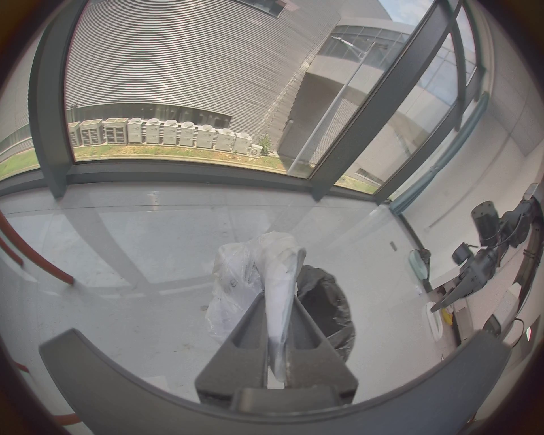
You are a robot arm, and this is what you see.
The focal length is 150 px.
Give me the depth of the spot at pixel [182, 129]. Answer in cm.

48.3 centimetres.

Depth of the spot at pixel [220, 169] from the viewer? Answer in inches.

26.9 inches.

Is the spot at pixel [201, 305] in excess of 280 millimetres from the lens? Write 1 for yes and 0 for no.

1

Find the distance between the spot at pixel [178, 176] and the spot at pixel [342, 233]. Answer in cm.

101.0 centimetres.

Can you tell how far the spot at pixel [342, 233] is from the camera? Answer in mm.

954 millimetres.

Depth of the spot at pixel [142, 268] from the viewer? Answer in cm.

33.8 centimetres.

